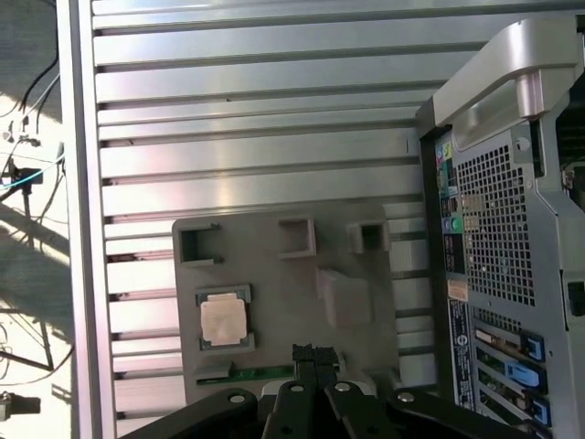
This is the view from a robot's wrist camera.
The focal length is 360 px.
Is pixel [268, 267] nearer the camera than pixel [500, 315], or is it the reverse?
pixel [500, 315]
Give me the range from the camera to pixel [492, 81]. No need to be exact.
about 24 centimeters
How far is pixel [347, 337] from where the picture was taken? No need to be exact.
about 37 centimeters
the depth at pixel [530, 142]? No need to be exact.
about 23 centimeters
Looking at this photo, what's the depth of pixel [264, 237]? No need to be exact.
about 37 centimeters
